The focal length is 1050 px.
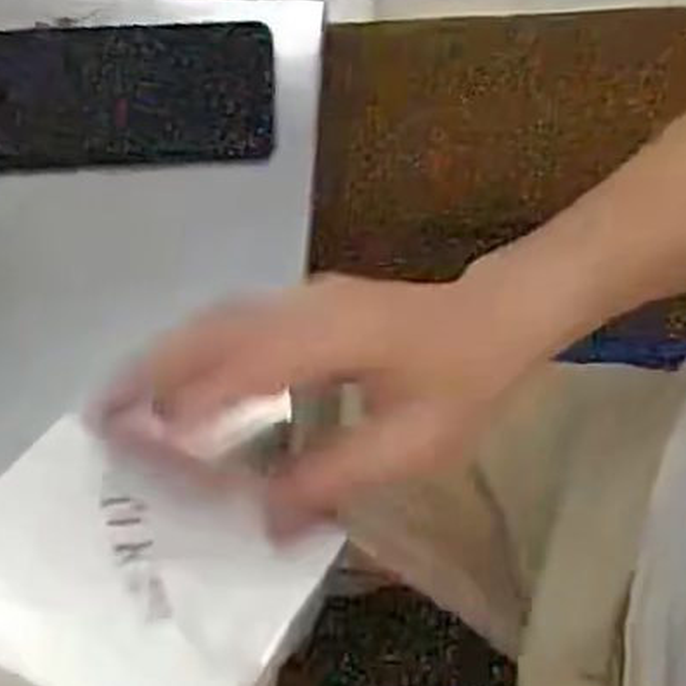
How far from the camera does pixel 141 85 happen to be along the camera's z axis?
56.9 centimetres

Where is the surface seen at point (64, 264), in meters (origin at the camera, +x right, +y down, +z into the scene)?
(-0.188, -0.053, 0.704)

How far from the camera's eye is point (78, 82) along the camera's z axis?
563 millimetres

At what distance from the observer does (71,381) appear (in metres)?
0.76

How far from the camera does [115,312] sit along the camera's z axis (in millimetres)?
738

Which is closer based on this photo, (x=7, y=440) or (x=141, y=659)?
(x=141, y=659)

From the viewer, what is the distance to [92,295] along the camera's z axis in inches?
28.57

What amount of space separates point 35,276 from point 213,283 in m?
0.12

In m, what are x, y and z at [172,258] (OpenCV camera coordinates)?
(-0.119, -0.059, 0.726)

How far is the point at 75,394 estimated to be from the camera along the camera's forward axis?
76.1cm

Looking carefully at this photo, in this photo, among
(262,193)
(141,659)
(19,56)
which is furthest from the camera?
(262,193)

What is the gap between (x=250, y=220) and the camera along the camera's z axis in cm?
72.1

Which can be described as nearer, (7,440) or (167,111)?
(167,111)

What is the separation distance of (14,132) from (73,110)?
3.4 cm

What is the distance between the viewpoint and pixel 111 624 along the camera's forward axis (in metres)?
0.34

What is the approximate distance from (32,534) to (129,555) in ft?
0.12

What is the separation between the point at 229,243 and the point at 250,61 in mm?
187

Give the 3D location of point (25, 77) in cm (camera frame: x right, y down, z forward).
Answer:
(-17.0, -14.2, 55.6)

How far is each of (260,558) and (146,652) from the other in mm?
50

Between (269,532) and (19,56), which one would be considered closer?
(269,532)

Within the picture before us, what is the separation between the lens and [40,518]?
368 millimetres

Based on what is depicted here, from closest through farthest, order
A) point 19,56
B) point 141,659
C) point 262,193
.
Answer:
point 141,659 < point 19,56 < point 262,193
